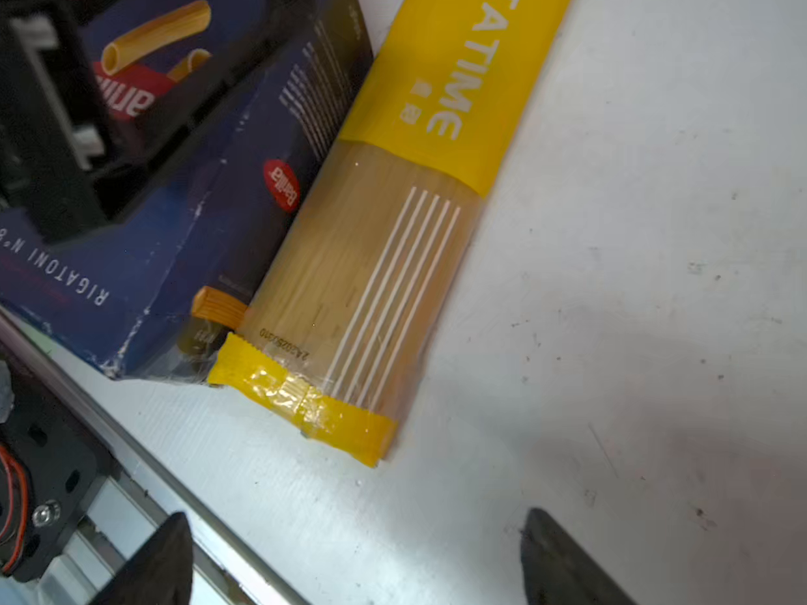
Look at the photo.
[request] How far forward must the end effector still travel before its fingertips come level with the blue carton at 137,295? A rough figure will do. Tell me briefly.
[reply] About 9 centimeters.
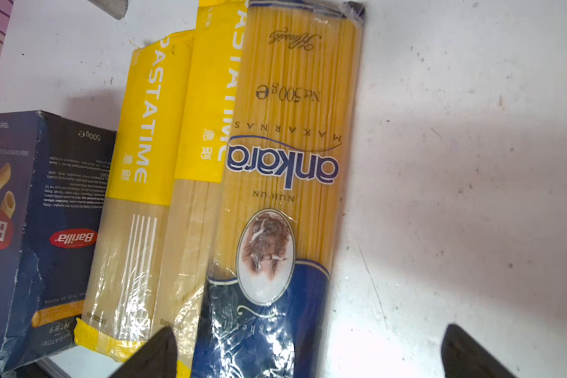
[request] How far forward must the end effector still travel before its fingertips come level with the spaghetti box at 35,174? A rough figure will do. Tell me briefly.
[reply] About 15 centimeters.
